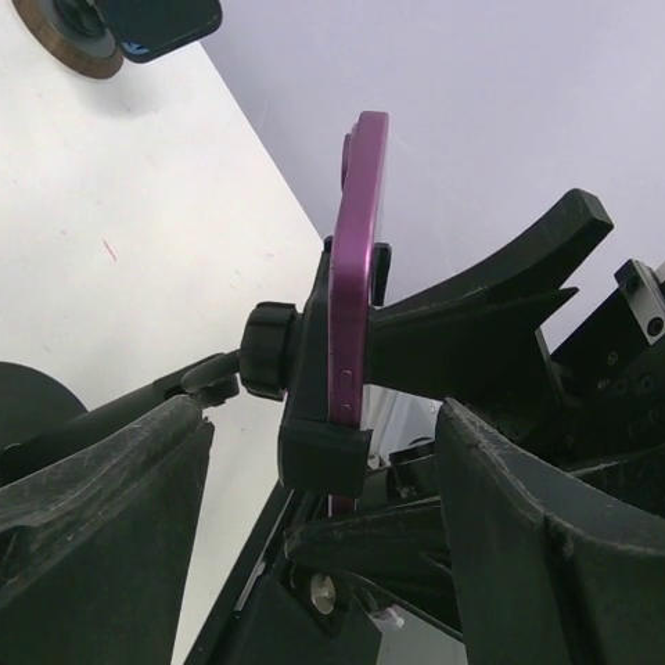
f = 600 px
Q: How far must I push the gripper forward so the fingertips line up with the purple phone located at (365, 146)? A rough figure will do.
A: 4 cm.
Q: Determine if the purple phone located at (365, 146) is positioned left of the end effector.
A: No.
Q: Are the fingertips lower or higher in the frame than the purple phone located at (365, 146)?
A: Lower.
